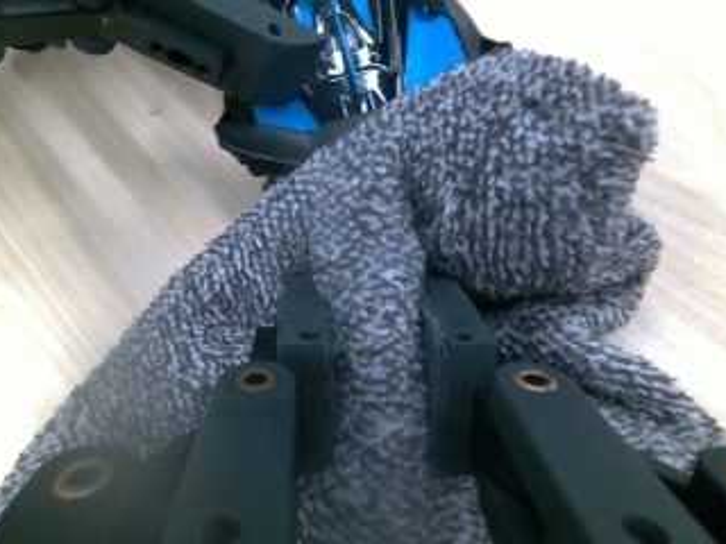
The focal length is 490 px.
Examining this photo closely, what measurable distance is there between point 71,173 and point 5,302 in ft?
0.153

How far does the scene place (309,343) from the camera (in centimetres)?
6.4

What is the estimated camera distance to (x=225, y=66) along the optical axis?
10.4 centimetres

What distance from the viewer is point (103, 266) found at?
0.142 meters

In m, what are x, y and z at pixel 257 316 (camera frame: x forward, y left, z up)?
(0.088, 0.019, -0.008)

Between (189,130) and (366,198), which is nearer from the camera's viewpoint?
(366,198)

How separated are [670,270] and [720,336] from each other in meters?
0.017

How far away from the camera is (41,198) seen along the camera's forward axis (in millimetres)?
155

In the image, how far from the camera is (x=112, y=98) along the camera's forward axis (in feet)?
0.548

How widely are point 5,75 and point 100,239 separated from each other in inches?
3.74

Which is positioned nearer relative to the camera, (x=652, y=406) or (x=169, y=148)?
(x=652, y=406)

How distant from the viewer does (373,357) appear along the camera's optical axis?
7.0 cm

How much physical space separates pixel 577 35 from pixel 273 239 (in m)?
0.120

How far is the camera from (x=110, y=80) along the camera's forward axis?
0.171m

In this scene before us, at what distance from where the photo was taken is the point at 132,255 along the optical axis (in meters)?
0.142

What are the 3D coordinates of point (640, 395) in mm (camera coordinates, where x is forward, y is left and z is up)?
(74, -40, -18)

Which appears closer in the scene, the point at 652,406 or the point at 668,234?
the point at 652,406

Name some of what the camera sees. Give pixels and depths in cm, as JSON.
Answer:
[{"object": "grey cloth", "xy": [475, 193], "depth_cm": 7.3}]
